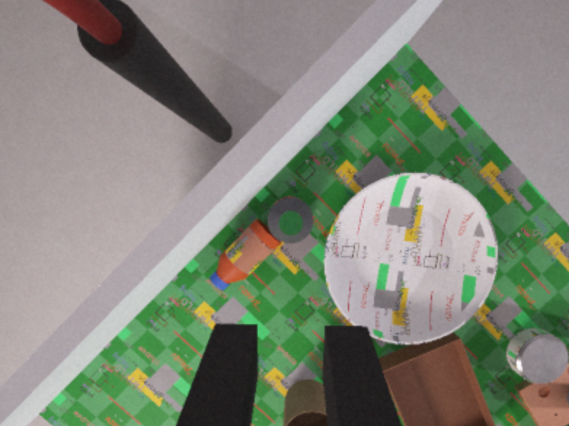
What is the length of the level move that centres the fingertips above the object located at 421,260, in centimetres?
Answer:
19.9 centimetres
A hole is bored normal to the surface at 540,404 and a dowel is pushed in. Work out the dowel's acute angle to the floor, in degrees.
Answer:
89 degrees
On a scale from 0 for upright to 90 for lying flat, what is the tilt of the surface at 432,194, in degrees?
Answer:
64 degrees
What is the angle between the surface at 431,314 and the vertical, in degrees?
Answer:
66 degrees
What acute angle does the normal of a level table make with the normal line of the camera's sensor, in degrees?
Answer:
4 degrees
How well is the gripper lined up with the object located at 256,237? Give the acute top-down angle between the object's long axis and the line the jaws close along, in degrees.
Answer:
46 degrees
